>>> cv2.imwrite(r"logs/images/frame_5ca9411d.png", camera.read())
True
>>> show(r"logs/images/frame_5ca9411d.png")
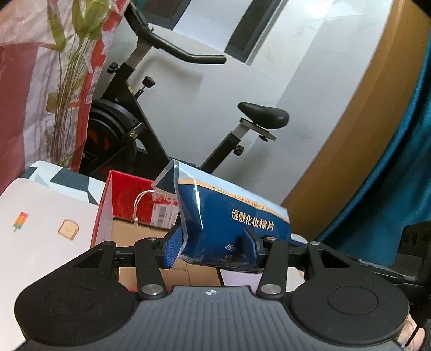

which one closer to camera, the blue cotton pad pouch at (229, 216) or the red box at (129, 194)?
blue cotton pad pouch
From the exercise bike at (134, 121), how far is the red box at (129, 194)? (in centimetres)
54.1
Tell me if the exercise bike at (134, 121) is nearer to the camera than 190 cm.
Yes
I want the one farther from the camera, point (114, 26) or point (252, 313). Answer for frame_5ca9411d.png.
point (114, 26)
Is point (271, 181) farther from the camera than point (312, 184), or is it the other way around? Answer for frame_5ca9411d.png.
point (271, 181)
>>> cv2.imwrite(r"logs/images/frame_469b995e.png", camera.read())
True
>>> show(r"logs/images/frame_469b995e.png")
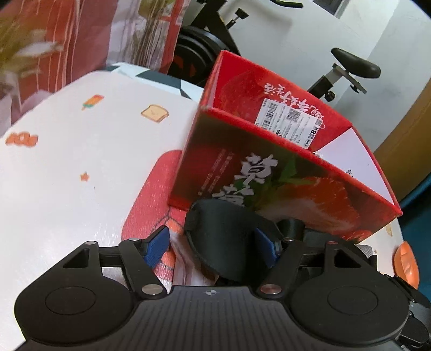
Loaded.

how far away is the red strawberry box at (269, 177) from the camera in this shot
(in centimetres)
16.8
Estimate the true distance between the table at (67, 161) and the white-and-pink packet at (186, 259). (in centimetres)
18.1
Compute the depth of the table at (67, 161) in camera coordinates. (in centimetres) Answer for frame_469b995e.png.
19.9
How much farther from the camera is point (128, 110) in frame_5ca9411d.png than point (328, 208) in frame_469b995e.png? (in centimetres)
58.6
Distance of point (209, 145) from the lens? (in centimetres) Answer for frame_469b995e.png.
15.1
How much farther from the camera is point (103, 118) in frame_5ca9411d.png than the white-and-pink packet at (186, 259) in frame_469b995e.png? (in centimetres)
55.9
